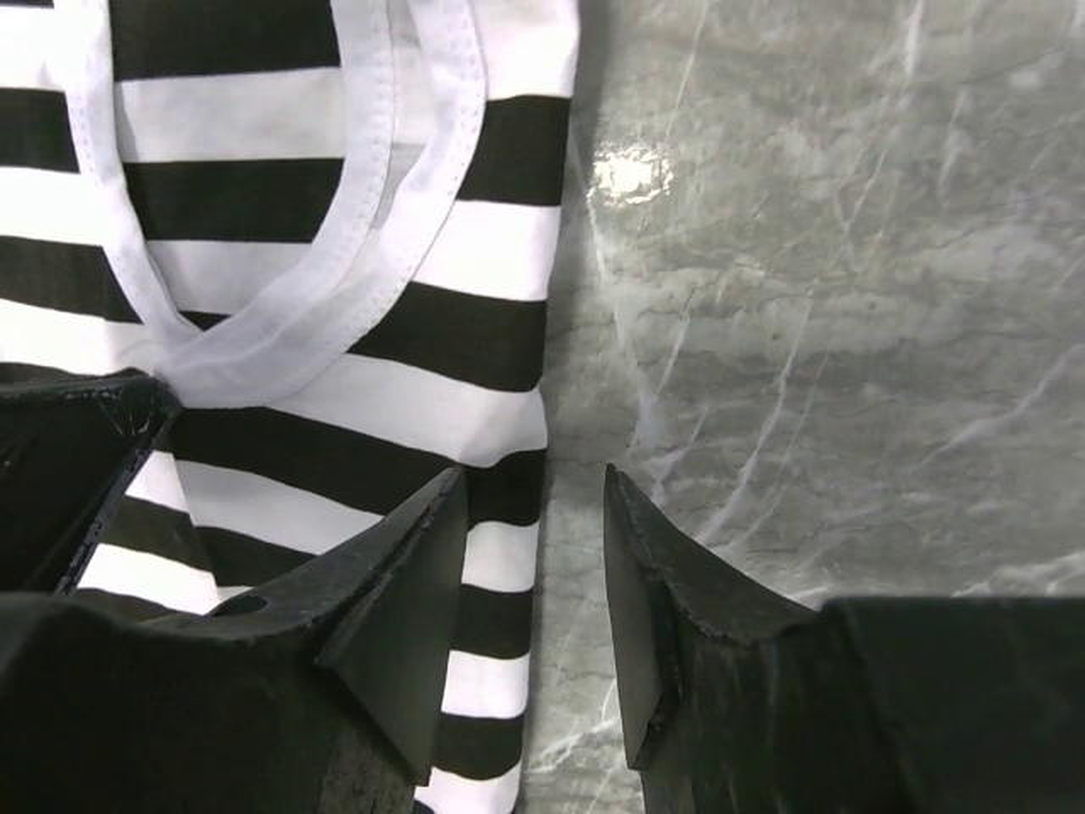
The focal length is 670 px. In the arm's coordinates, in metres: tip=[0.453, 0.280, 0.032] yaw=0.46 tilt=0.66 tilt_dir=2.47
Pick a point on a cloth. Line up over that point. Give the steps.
Cloth: pixel (283, 207)
Going straight down, the gripper lands at: (544, 472)
Error right in the picture ≈ -0.066 m
Error up in the picture ≈ 0.061 m
Picture right, in the arm's axes = (cos(yaw), sin(yaw)) = (cos(0.46), sin(0.46)) = (0.896, 0.444)
Picture up, in the arm's axes = (-sin(yaw), cos(yaw)) = (-0.444, 0.896)
Move = error right × picture right + error up × picture up = -0.066 × (0.896, 0.444) + 0.061 × (-0.444, 0.896) = (-0.086, 0.025) m
New position = tip + move = (0.453, 0.280) + (-0.086, 0.025) = (0.367, 0.305) m
Length of the move = √((-0.086)² + 0.025²) = 0.090 m
Lined up to begin with (within 0.02 m)? 0.090 ≥ 0.02, so no
